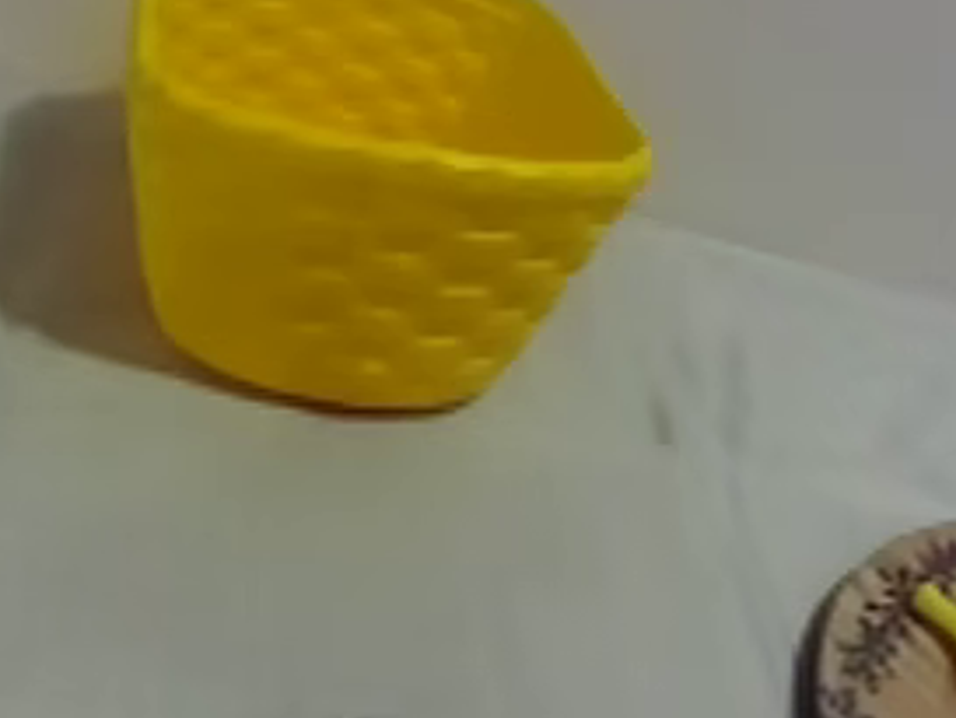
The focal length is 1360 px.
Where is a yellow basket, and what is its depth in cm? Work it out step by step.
Pixel: (404, 250)
Opposite edges: (131, 135), (614, 216)
Size in the image = √((614 − 131)² + (216 − 135)²) = 490 px
Real size ≈ 17.0 cm
Depth = focal length × real size ÷ size in the image = 1360 × 17.0 ÷ 490 = 47.2 cm
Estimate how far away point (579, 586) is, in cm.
45.4
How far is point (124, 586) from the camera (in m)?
0.41
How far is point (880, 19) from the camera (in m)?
0.63
